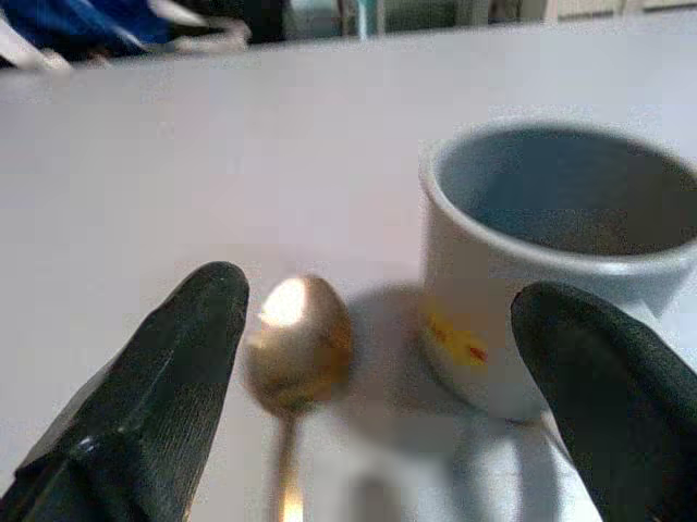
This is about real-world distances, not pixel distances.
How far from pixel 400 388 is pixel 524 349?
0.247 feet

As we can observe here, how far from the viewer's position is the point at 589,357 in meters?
0.08

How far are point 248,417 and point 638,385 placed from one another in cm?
13.0

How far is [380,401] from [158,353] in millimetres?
111

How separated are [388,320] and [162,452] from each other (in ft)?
0.44

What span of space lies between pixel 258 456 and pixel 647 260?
5.12 inches

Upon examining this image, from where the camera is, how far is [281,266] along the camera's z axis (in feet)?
0.71

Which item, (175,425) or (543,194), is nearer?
(175,425)

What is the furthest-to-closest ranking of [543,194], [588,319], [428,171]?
[543,194]
[428,171]
[588,319]

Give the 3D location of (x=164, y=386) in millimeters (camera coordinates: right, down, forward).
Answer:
(-27, 18, 64)

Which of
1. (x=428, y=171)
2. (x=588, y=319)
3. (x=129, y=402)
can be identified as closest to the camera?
(x=129, y=402)

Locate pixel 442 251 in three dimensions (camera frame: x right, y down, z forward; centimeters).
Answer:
(2.6, -0.2, 12.8)

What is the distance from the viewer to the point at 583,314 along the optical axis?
8.1 cm

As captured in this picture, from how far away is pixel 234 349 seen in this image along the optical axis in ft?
0.31

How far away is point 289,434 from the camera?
0.16m

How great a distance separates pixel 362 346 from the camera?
0.594ft

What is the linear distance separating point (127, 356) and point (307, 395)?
0.354ft

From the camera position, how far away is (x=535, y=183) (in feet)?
0.53

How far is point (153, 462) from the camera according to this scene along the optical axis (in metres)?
0.06

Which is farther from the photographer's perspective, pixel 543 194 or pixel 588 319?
pixel 543 194

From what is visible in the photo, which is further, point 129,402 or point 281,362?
point 281,362

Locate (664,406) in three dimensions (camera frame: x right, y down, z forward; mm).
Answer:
(44, 20, 62)

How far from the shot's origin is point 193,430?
7.2 centimetres
